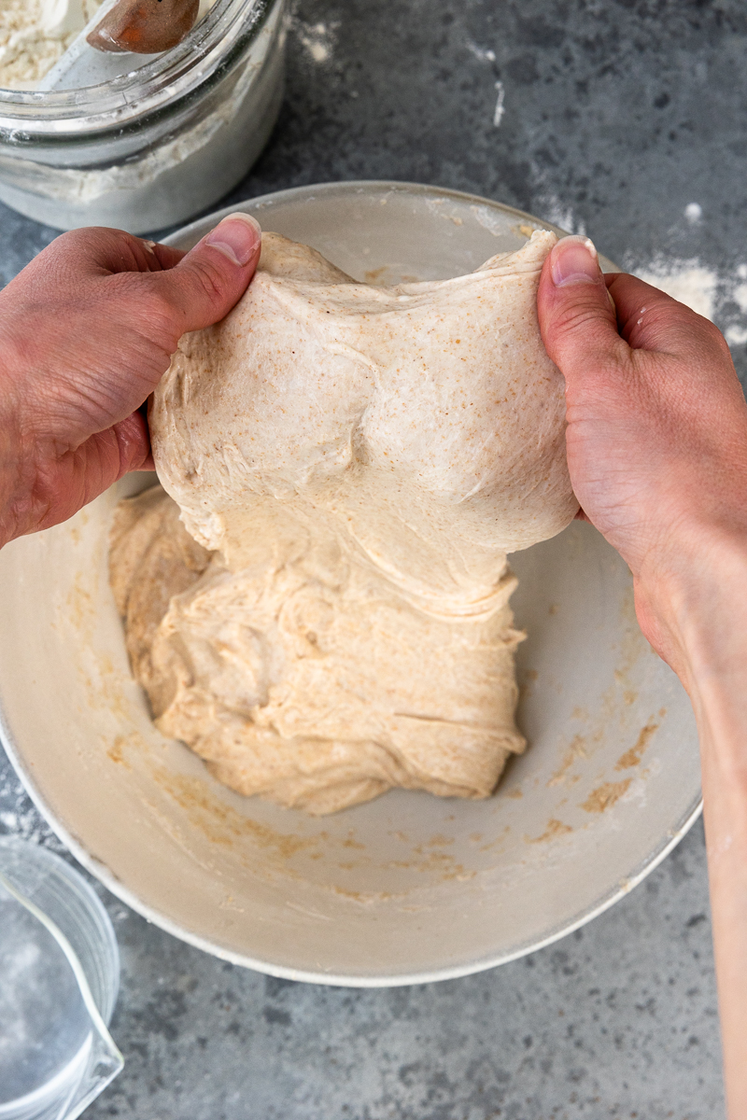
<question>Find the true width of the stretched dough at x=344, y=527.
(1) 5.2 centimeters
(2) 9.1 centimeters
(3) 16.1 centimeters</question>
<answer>3</answer>
